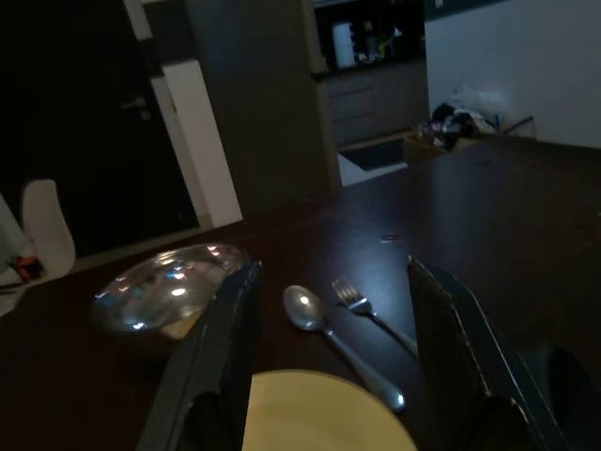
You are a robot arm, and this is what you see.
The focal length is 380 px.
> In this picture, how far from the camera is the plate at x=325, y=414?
Around 295 millimeters.
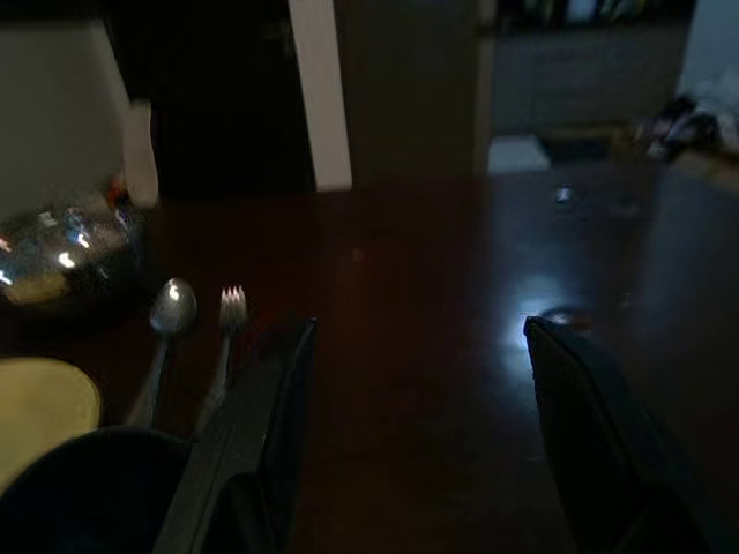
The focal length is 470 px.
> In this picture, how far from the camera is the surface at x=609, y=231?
Around 513 millimeters.
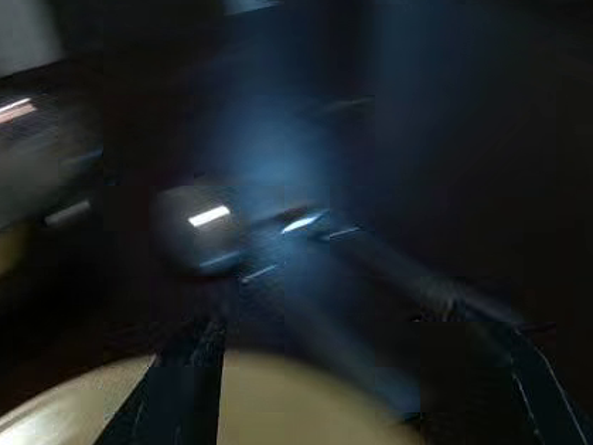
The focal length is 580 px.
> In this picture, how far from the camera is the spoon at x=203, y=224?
Around 329 millimeters.
